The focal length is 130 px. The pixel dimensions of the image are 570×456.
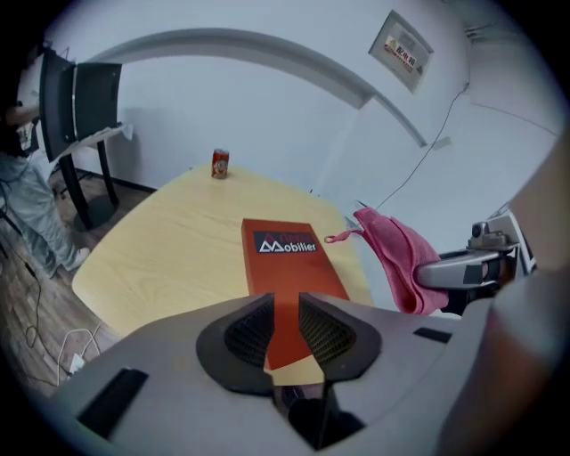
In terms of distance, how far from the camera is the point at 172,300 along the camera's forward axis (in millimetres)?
146

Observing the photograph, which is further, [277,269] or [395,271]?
[277,269]

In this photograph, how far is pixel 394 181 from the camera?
986mm

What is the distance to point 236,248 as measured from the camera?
0.845 feet

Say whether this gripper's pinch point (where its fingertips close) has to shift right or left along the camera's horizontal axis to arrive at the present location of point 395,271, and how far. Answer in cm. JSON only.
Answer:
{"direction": "right", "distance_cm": 11.3}

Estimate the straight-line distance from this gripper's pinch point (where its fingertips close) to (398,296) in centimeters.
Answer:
12.0

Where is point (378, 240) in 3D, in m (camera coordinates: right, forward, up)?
(0.105, 0.135, -0.015)

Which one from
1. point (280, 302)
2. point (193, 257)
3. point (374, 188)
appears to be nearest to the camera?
point (280, 302)

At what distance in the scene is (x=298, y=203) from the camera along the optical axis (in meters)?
0.488

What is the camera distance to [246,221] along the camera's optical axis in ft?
0.881

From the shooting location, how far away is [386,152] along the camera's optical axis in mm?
900

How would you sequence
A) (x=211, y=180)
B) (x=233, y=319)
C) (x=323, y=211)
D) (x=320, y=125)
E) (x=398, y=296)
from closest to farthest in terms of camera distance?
(x=233, y=319) < (x=398, y=296) < (x=211, y=180) < (x=323, y=211) < (x=320, y=125)

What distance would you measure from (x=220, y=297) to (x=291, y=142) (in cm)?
105.5

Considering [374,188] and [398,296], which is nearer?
[398,296]

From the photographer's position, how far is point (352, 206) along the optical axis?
123.9 centimetres

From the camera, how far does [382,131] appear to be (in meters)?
0.773

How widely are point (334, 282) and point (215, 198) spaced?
0.355m

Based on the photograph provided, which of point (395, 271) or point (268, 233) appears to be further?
point (268, 233)

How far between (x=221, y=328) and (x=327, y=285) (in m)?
0.212

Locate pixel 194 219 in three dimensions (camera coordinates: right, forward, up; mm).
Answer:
(-201, 262, 16)

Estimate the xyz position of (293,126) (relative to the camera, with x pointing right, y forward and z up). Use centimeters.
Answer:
(5.4, 84.4, 72.7)

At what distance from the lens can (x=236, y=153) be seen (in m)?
0.948

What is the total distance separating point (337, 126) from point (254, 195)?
92.1cm

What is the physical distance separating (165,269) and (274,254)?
0.190 meters

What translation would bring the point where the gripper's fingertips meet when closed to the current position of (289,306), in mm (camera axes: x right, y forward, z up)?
(-2, 68, -64)

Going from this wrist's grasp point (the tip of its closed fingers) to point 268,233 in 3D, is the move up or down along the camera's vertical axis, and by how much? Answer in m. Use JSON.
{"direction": "up", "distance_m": 0.039}

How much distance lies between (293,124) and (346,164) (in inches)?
20.67
